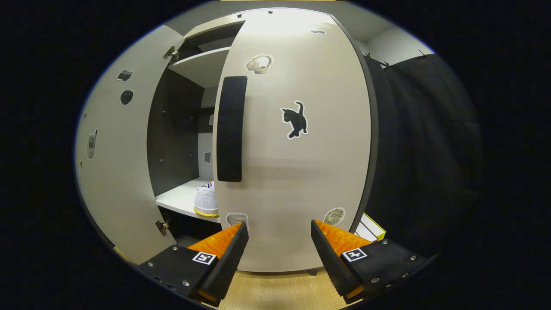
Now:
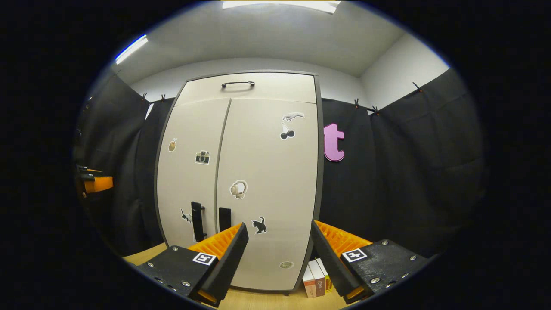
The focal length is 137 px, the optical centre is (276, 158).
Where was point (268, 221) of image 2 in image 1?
[310, 110]
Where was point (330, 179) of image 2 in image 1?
hidden
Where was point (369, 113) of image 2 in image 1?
[382, 67]
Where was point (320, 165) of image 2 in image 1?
[361, 58]
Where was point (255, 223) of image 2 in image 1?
[287, 114]
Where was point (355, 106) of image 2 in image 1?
[367, 58]
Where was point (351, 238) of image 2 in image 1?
on the gripper
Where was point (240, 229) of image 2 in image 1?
on the gripper
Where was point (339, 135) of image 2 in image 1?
hidden
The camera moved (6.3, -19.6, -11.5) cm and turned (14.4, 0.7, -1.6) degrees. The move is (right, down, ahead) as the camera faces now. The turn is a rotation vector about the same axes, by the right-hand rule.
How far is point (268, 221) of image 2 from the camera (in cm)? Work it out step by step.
Match in image 1: (310, 110)
Lens distortion: too large to triangulate
Estimated depth ≈ 29.5 cm
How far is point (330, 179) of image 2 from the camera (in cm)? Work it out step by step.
Match in image 1: hidden, so can't triangulate
Estimated depth ≈ 70.7 cm
